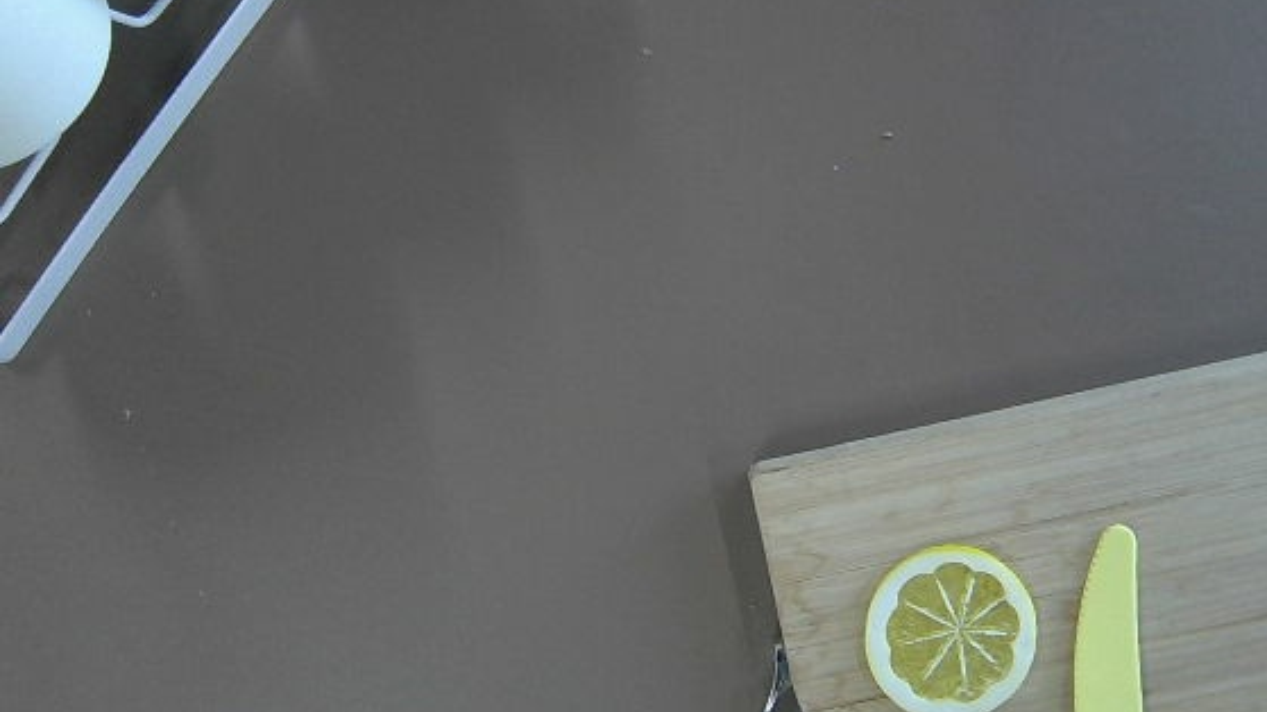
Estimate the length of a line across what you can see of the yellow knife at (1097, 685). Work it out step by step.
True size: about 2.1 cm
Edges: (1075, 687), (1139, 683)
Size in pixels = sqrt((1139 - 1075)^2 + (687 - 683)^2) = 64 px
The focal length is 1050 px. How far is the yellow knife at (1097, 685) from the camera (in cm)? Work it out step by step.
Depth = focal length * true size / size in pixels = 1050 * 2.1 / 64 = 34.5 cm
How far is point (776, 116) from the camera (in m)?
0.375
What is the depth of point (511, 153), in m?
0.375
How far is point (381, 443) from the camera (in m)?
0.374
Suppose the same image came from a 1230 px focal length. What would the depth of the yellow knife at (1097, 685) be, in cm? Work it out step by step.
Depth = focal length * true size / size in pixels = 1230 * 2.1 / 64 = 40.4 cm
